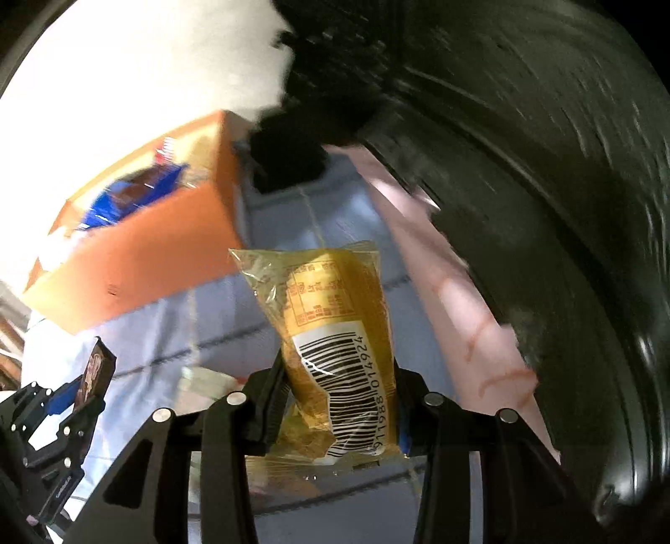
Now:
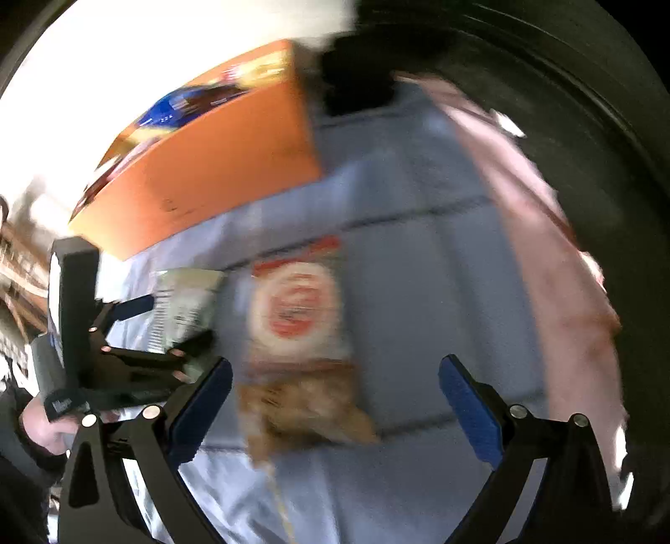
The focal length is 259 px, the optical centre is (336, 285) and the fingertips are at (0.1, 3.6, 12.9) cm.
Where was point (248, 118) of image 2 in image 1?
[183, 215]
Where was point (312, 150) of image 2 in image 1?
[241, 241]
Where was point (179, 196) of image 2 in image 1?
[123, 283]
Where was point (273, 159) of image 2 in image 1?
[206, 250]
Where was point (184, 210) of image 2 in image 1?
[128, 295]
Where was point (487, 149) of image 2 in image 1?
[408, 227]
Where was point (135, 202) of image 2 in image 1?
[84, 283]
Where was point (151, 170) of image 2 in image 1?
[98, 257]
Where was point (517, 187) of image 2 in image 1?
[435, 267]
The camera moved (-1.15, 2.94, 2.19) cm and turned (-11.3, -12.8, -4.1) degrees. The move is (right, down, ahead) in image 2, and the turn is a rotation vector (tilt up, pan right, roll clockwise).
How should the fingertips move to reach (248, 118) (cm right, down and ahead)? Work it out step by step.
In image 1: (183, 215)
Lens distortion: too large to triangulate
Depth ≈ 16.0 cm
Right of the camera ≈ -6.7 cm
Down from the camera ≈ -12.9 cm
From the fingertips = (right, down, depth) − fingertips = (-6.7, -12.9, 16.0) − (0.1, 3.6, 12.9) = (-6.8, -16.5, 3.1) cm
Is that point where the fingertips would close? no
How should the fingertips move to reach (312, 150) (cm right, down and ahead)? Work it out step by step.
In image 1: (241, 241)
Lens distortion: too large to triangulate
Depth ≈ 20.3 cm
Right of the camera ≈ -2.0 cm
Down from the camera ≈ -11.8 cm
From the fingertips = (right, down, depth) − fingertips = (-2.0, -11.8, 20.3) − (0.1, 3.6, 12.9) = (-2.1, -15.4, 7.4) cm
Is that point where the fingertips would close? no
